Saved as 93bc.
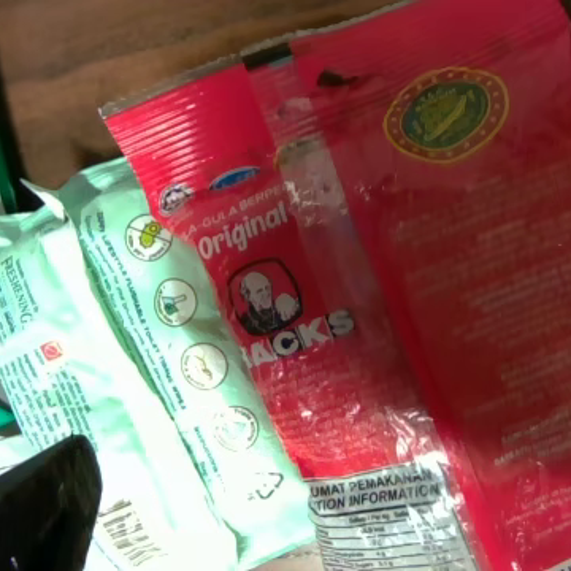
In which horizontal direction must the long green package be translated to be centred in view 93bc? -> right
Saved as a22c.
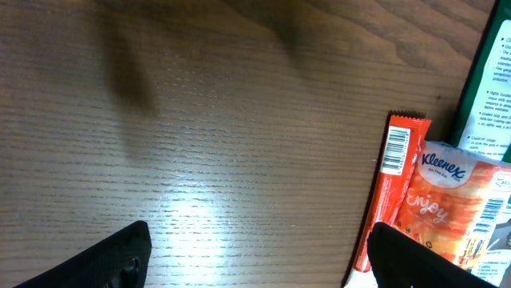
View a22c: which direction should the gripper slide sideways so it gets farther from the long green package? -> left
